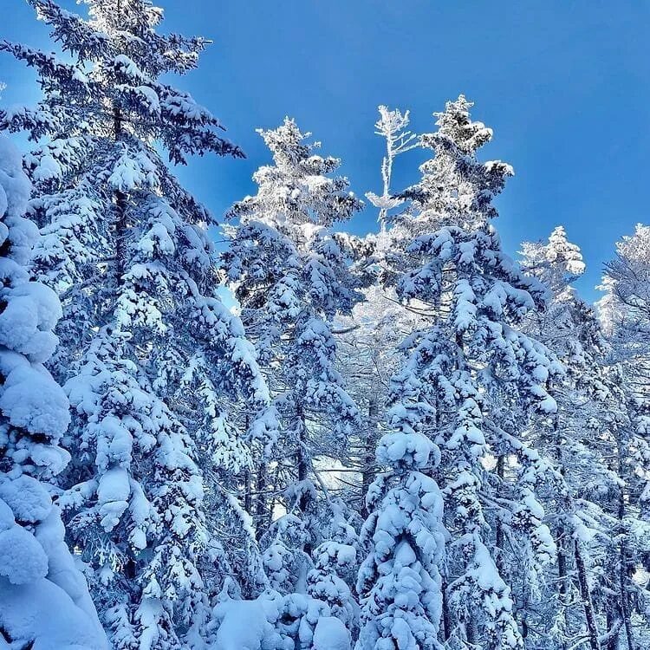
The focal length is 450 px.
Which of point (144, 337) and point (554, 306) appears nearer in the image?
point (144, 337)

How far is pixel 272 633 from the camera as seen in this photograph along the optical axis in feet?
24.0

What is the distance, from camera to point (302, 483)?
12.0 metres

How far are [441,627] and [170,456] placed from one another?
7530mm

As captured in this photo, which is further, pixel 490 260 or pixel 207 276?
pixel 490 260

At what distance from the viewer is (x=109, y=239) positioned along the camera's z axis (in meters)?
8.96

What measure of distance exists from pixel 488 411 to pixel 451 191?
6.26 meters

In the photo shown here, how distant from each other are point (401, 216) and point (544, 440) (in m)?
9.07

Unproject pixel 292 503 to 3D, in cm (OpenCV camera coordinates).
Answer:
(-85, 469, 1185)

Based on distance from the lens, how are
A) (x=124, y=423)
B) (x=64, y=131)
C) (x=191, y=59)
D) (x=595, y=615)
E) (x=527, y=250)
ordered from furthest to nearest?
1. (x=527, y=250)
2. (x=595, y=615)
3. (x=191, y=59)
4. (x=64, y=131)
5. (x=124, y=423)

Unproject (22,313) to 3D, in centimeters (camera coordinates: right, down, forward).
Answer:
(-214, -8, 321)

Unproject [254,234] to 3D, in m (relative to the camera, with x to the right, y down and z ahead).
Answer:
(-2.05, -2.63, 13.16)

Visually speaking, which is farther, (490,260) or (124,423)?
(490,260)

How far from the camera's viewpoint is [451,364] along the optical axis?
1153 centimetres

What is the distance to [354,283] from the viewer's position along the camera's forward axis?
48.6ft

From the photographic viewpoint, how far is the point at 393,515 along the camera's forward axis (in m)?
6.86

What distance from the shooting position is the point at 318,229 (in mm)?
13875

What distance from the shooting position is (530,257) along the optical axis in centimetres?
2295

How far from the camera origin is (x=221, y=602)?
792 cm

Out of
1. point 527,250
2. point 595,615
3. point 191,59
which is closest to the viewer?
point 191,59

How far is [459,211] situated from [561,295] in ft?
30.2

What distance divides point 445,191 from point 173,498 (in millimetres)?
10771

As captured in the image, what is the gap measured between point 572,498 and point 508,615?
5.96m
